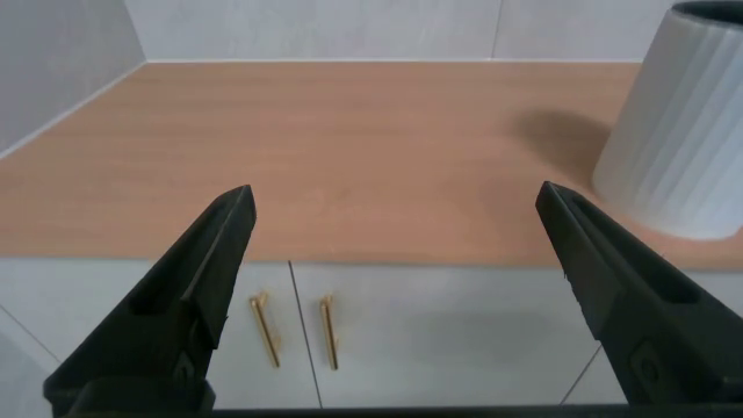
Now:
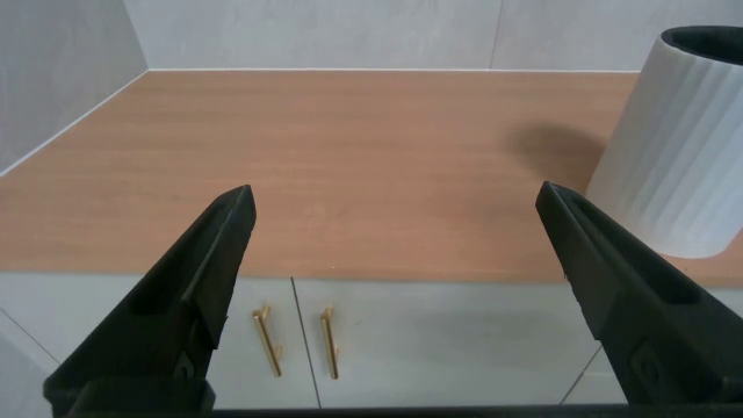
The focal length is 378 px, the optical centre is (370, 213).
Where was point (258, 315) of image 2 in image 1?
[255, 301]
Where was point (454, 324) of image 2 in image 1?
[457, 312]
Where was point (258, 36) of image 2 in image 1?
[257, 26]
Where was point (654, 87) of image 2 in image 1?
[663, 62]
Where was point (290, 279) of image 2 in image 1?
[288, 263]
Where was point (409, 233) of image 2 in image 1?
[410, 217]
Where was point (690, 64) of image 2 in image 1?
[702, 35]
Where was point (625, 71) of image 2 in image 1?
[627, 60]
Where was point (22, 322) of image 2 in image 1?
[15, 310]
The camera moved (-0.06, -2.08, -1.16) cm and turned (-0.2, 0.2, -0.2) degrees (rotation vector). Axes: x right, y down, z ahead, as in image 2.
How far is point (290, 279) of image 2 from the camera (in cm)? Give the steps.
Match in image 1: (288, 263)
Lens distortion: small
Corrected for the turn = (288, 263) rotated by (0.2, -0.2, 0.2) degrees = (286, 261)
Parallax in y = 261 - 279 = -18 px
Pixels from centre = 261 - 213 = 48 px
Depth = (focal length * move down - pixels from centre * move ahead) / parallax = (378 * (-2.08) - 48 * (-1.16)) / (-18) = (-786.24 - (-55.68)) / (-18) = -730.56 / (-18) = 40.6 cm
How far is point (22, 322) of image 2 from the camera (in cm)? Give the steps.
Match in image 1: (15, 310)
Lens distortion: too large to triangulate
Depth ~ 48.4 cm
